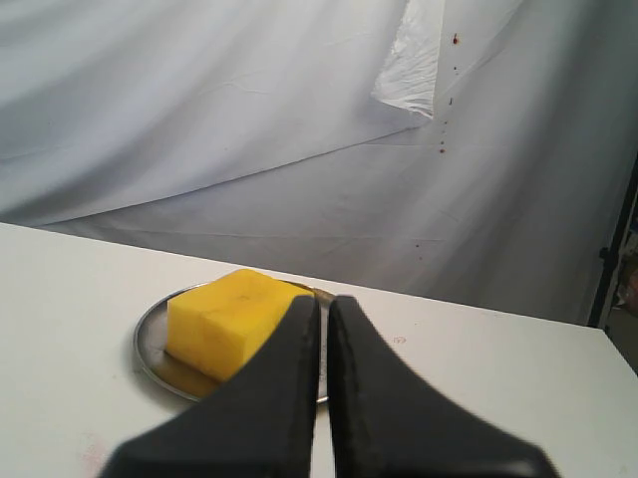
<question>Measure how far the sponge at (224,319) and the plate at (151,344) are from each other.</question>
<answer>0.11 m.</answer>
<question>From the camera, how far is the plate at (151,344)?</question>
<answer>0.51 m.</answer>
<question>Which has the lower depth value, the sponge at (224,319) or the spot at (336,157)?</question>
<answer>The sponge at (224,319).</answer>
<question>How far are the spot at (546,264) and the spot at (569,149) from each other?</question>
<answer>0.29 m.</answer>
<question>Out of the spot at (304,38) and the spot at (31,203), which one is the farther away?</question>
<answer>The spot at (31,203).</answer>
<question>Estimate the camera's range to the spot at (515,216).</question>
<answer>1.22 m.</answer>
